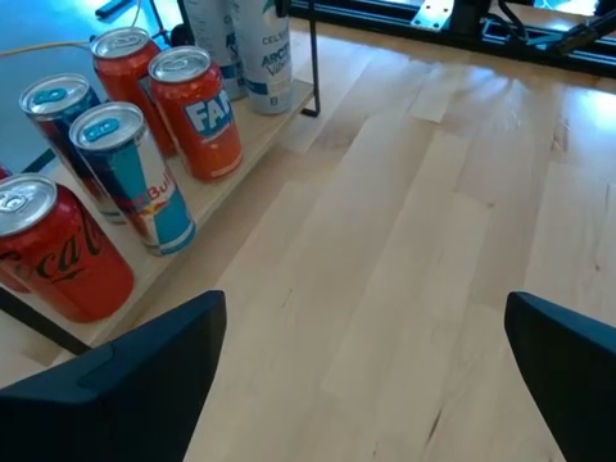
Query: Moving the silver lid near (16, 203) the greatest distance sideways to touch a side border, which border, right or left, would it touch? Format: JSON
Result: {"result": "right"}
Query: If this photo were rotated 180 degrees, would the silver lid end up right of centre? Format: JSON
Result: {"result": "yes"}
